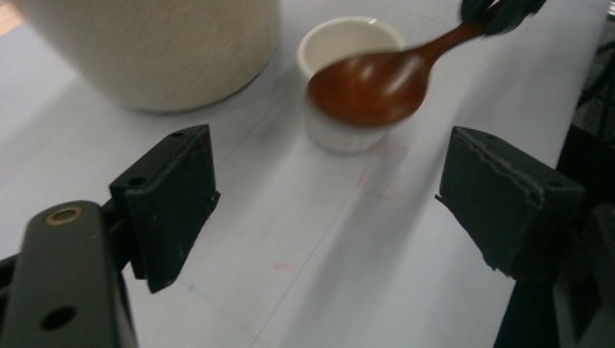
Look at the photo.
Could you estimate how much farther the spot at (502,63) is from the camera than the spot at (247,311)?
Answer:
Approx. 8.3 cm.
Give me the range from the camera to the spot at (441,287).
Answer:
Approx. 18.1 cm.
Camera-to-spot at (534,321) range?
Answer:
Approx. 17.5 cm.
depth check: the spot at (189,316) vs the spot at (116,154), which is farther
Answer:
The spot at (116,154).
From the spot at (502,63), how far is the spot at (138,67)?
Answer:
Approx. 28.1 cm.
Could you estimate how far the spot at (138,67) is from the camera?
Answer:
Approx. 19.7 cm.
